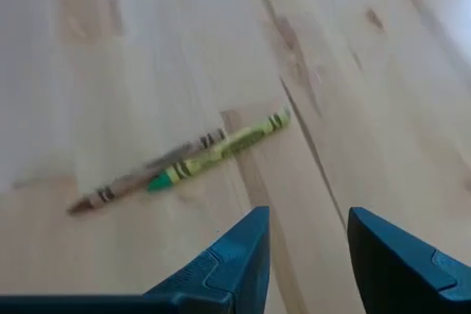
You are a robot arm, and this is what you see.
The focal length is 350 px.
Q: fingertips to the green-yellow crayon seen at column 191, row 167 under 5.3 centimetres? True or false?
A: false
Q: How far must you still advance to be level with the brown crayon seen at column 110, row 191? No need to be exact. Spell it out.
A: eight centimetres
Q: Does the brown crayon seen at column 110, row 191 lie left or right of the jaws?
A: left
